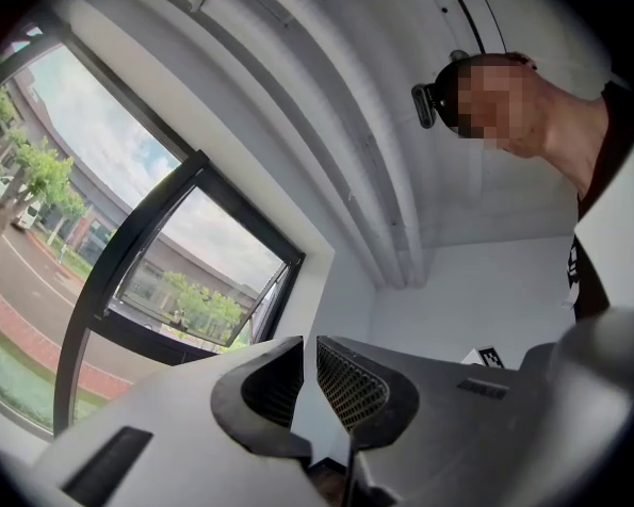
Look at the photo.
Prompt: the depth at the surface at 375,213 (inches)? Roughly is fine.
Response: Estimated at 37 in.

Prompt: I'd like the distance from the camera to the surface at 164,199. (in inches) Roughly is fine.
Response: The camera is 20 in from the surface at 164,199.

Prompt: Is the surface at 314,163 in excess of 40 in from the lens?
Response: nope

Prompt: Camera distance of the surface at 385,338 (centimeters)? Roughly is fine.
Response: Depth: 139 cm.

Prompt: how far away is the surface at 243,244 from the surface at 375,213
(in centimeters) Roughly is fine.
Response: Just about 83 cm.

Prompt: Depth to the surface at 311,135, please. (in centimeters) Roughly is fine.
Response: Roughly 69 cm from the viewpoint.

